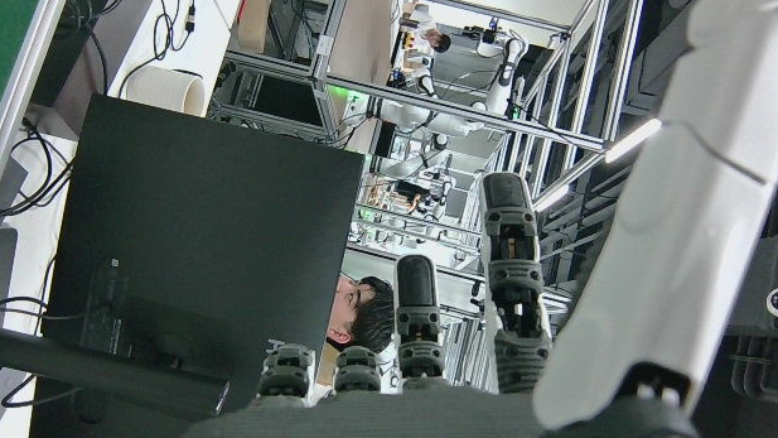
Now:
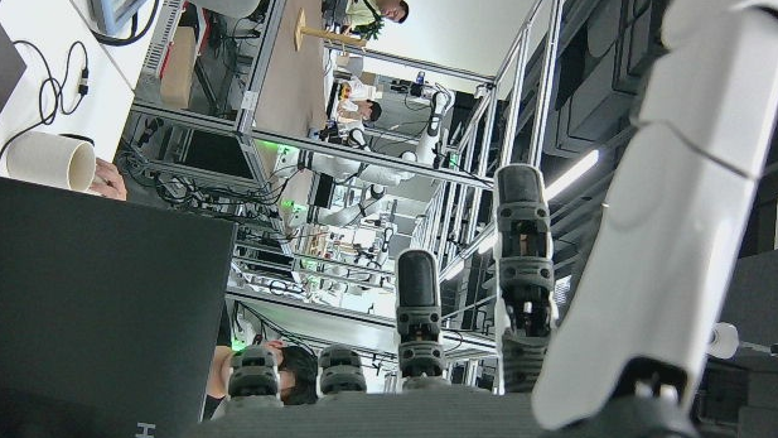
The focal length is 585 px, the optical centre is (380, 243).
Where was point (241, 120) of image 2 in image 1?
[316, 65]
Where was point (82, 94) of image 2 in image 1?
[189, 31]
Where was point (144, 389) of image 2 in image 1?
[274, 308]
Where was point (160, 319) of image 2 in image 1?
[291, 244]
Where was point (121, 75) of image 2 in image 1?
[221, 13]
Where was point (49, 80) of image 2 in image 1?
[163, 15]
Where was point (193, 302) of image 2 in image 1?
[323, 228]
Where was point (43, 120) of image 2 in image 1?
[156, 56]
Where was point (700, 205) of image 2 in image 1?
moved
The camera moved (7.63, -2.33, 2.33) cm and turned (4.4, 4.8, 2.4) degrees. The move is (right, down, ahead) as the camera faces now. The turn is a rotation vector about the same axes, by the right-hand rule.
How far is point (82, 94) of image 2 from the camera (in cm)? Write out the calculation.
Match in image 1: (189, 31)
Lens distortion: small
With the camera's turn undone = (189, 31) rotated by (-4.4, -4.8, -2.4) degrees = (131, 84)
Shift in x = 131 - 82 = 49 px
Pixels from centre = 131 - 380 = -249 px
Depth = (focal length * move right - pixels from centre * move ahead) / shift = (585 * 7.63 - (-249) * 2.33) / 49 = (4463.55 - (-580.17)) / 49 = 5043.72 / 49 = 102.9 cm
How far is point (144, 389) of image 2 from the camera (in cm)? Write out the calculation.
Match in image 1: (274, 308)
Lens distortion: small
With the camera's turn undone = (274, 308) rotated by (-4.4, -4.8, -2.4) degrees = (225, 361)
Shift in x = 225 - 144 = 81 px
Pixels from centre = 225 - 380 = -155 px
Depth = (focal length * move right - pixels from centre * move ahead) / shift = (585 * 7.63 - (-155) * 2.33) / 81 = (4463.55 - (-361.15)) / 81 = 4824.7 / 81 = 59.6 cm
